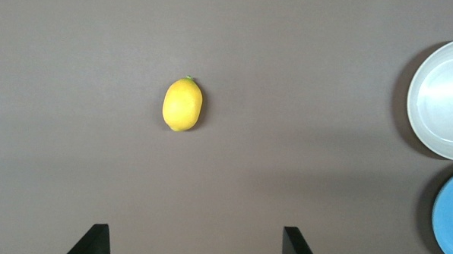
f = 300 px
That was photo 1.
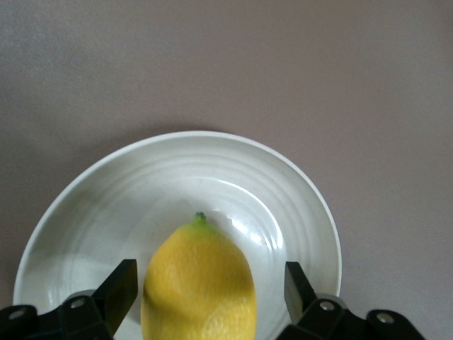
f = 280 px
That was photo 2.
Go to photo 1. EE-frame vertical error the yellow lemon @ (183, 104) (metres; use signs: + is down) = -0.076
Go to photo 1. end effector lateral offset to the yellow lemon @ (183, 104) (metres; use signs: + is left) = +0.040
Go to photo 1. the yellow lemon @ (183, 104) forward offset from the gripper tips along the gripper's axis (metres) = 0.311
